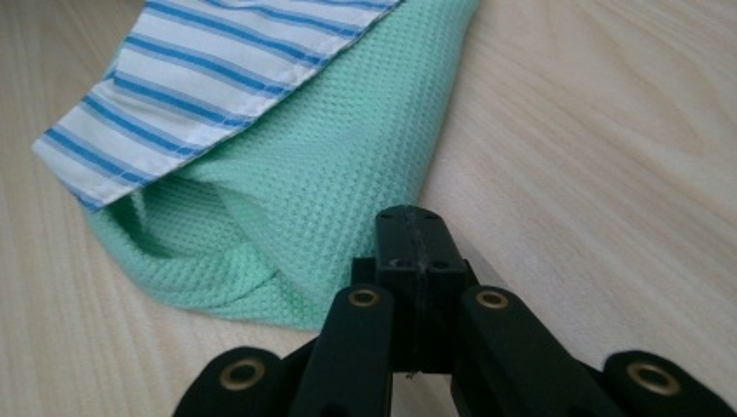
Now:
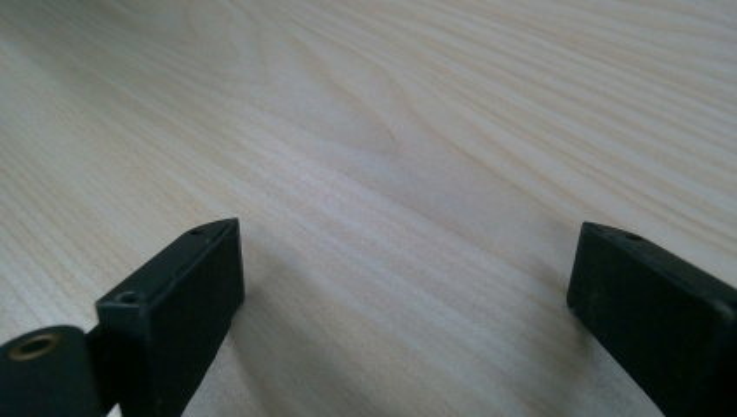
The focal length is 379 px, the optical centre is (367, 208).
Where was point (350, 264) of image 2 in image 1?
[636, 248]
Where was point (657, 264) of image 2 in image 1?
on the gripper
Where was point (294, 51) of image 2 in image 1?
[582, 23]
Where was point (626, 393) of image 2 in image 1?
out of view
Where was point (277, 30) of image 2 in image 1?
out of view
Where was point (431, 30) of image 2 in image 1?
out of view
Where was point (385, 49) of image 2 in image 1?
[687, 32]
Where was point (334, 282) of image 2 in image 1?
[620, 260]
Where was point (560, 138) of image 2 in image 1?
out of view
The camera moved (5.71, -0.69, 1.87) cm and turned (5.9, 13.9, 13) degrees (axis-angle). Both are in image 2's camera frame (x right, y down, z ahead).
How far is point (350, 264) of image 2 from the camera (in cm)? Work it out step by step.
Same point in image 1: (636, 248)
Lens distortion: small
Without the rotation = (636, 248) rotated by (-5.9, -13.9, -13) degrees = (524, 235)
Parallax in x = 524 - 350 = 174 px
Pixels from centre = 524 - 367 = 157 px
Depth = (focal length × move right - pixels from centre × move ahead) / parallax = (379 × 5.71 - 157 × 1.87) / 174 = (2164.09 - 293.59) / 174 = 1870.5 / 174 = 10.8 cm
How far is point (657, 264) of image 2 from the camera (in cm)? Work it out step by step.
Same point in image 1: it moves with the camera, so can't triangulate
Depth ≈ 6.5 cm
